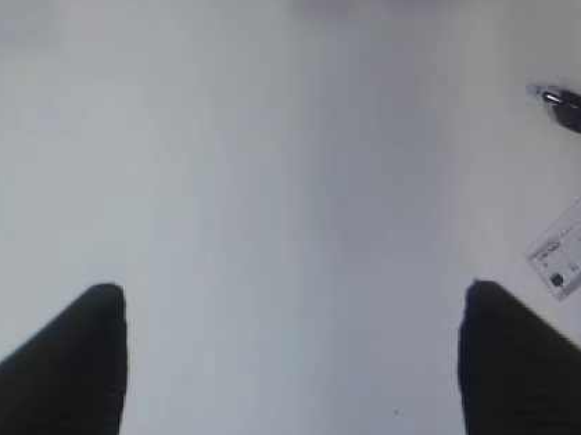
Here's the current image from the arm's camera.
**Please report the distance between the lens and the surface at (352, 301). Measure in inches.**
13

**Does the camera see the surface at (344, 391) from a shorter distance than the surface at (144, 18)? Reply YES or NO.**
NO.

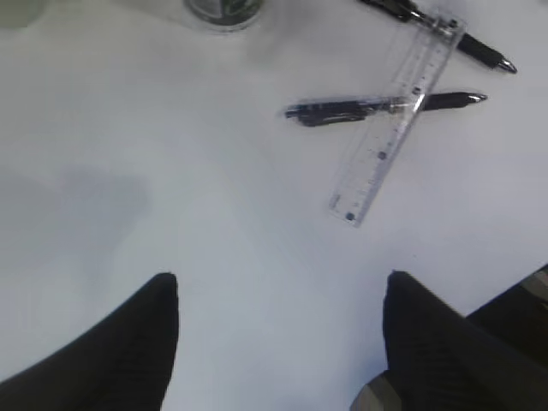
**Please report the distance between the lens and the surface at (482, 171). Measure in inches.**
13

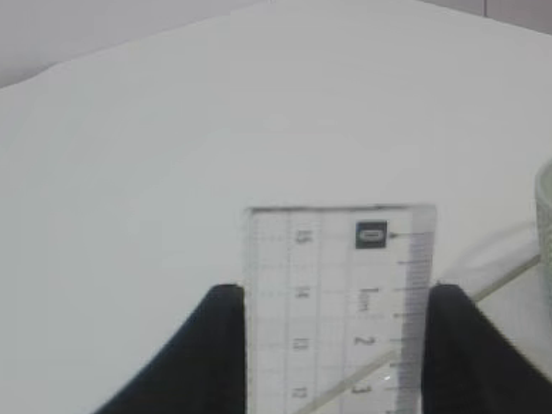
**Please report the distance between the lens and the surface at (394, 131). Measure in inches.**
21

